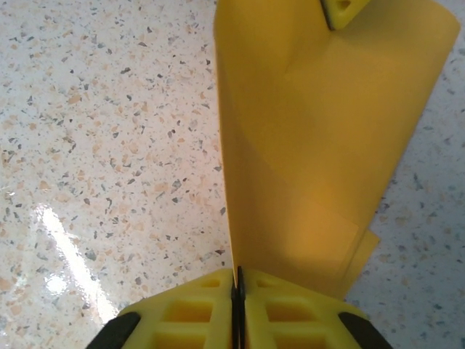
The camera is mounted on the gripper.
Relative to the hand, does the paper at (322, 105) fall on the left or right? Right
After a 2 cm push forward along its pointing axis, is the end effector still shy of the paper at (322, 105)? (yes/no) Yes
